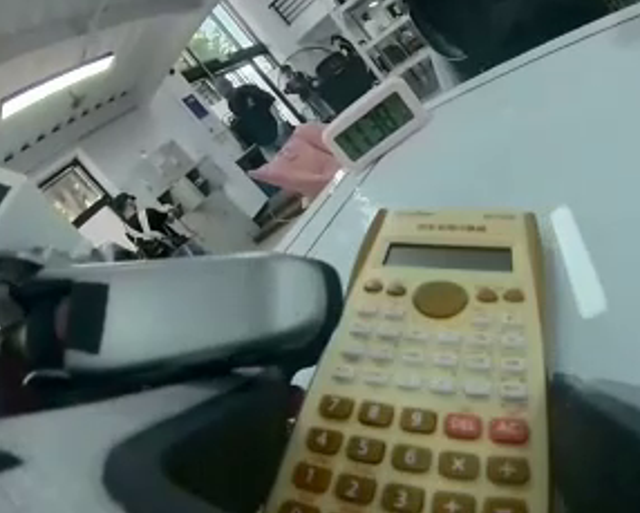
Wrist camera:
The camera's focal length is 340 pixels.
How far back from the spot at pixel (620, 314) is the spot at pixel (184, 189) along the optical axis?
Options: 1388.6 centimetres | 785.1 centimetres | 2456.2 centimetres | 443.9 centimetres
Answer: 443.9 centimetres
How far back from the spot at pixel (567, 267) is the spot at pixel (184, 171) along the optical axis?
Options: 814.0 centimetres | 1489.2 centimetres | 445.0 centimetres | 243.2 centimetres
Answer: 445.0 centimetres
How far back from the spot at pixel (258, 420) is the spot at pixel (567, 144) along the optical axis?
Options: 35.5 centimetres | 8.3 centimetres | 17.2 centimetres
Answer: 8.3 centimetres
